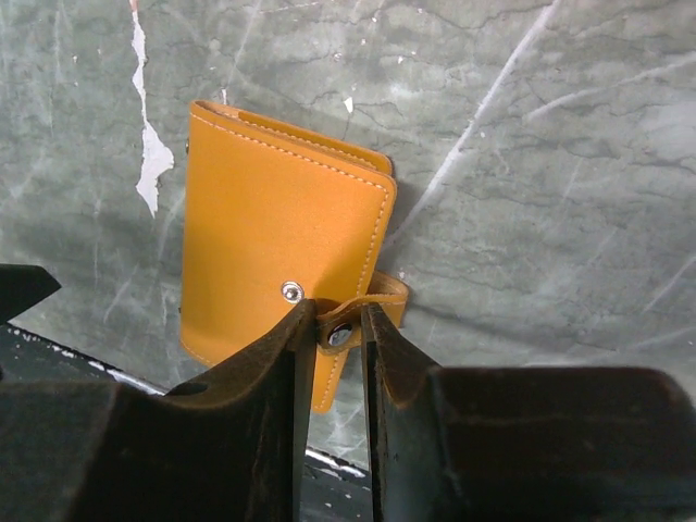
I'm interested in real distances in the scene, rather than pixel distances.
[INFO] the point at column 398, row 370 ↔ the point at column 190, row 376 distance: 0.171 metres
[INFO] the point at column 527, row 89 depth: 0.120 metres
[INFO] camera depth of the point at column 361, row 448: 0.202 metres
[INFO] the point at column 527, row 89 to the point at column 328, row 61 dist: 0.061 metres
[INFO] 3D dist the point at column 344, row 342 to the point at column 361, row 448: 0.079 metres
[INFO] the point at column 328, row 61 distance to camera: 0.135 metres
[INFO] greater camera distance (the point at column 398, row 370, the point at column 190, row 376): The point at column 190, row 376
[INFO] distance camera to the point at column 344, row 342: 0.151 metres
